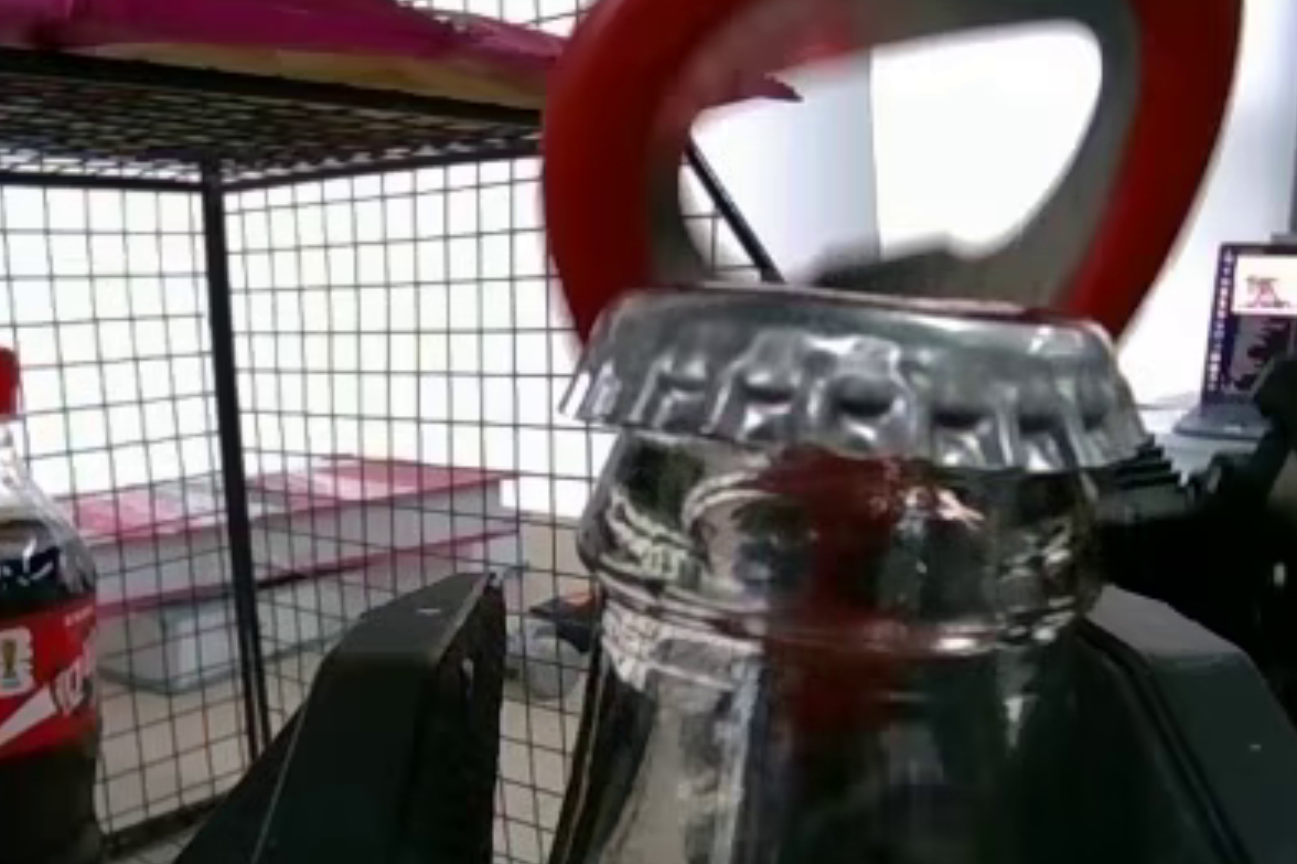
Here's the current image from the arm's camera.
**Question:** How long is the crimped metal cap at pixel x=732, y=362 in reality? Round it.
**Answer:** approximately 3 centimetres

